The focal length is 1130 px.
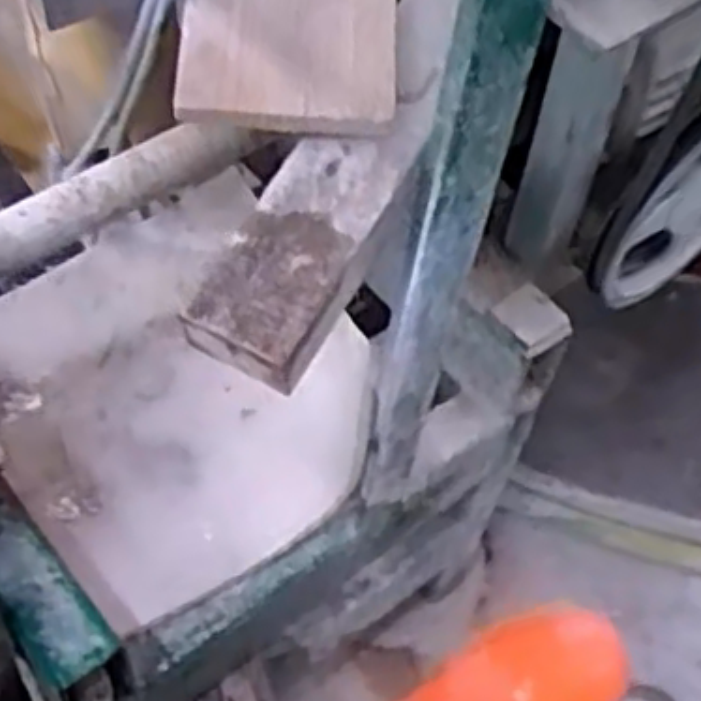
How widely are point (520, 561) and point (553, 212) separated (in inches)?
24.48

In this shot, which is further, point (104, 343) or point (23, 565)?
point (104, 343)

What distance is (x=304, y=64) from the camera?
0.64 metres

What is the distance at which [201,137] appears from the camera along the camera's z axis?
2.573 feet

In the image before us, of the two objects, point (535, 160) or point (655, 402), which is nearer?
point (535, 160)

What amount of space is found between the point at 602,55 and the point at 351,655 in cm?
75.5

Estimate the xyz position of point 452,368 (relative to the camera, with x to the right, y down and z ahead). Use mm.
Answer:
(86, 15, 953)

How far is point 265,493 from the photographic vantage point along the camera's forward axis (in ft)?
2.84

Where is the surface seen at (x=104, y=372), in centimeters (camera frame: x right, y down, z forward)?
(-20.3, 1.8, 92.6)

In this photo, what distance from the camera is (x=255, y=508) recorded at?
0.86 meters

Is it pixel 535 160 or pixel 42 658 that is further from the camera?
pixel 535 160

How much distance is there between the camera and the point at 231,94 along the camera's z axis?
0.63m

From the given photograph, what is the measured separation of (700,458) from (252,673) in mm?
713

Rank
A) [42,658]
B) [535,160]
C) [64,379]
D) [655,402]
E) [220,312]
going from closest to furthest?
[220,312], [42,658], [535,160], [64,379], [655,402]

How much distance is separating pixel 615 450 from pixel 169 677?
2.498 feet

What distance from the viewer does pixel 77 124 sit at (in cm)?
94.3

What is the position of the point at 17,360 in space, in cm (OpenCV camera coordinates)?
(-27.3, 0.9, 92.4)

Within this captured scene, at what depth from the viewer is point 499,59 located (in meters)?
0.53

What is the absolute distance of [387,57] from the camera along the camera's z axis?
64.7 cm

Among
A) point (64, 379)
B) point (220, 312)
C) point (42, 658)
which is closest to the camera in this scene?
point (220, 312)

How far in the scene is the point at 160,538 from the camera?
84.8 centimetres

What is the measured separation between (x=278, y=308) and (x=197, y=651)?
34.5 cm

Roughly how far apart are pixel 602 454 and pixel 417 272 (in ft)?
2.79
